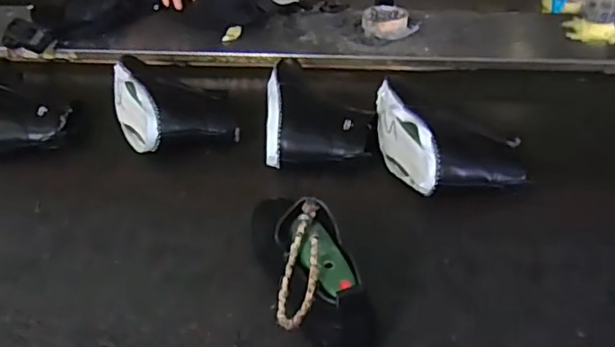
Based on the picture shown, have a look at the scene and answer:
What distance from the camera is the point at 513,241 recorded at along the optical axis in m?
0.678

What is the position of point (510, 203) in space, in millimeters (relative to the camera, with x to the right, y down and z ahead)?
(261, 39, 723)

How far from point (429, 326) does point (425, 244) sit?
0.370ft

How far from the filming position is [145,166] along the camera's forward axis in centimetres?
81.2

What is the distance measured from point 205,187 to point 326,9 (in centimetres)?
57.1

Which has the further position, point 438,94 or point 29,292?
point 438,94

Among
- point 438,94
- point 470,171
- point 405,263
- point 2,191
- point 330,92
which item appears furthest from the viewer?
point 330,92

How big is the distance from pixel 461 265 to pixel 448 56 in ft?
1.615

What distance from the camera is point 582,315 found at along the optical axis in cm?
58.7

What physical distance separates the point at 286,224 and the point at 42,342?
0.291 metres

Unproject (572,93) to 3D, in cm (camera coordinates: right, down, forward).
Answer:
(42.2, -12.7, 89.9)

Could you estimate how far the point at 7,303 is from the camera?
62.0cm

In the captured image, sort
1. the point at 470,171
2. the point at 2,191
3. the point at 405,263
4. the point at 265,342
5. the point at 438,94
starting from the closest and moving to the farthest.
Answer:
the point at 265,342
the point at 405,263
the point at 470,171
the point at 2,191
the point at 438,94

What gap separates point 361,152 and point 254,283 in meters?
0.245

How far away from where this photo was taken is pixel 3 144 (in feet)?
2.700

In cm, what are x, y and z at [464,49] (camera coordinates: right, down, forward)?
(28.3, -22.2, 101.5)

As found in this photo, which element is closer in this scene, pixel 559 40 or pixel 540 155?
pixel 540 155

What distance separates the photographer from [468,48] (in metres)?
1.016

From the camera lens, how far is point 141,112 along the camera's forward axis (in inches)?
31.26

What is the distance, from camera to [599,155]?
780 millimetres

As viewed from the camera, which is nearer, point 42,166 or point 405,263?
point 405,263

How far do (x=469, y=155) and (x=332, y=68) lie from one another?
15.43 inches

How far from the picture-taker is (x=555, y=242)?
0.677 meters
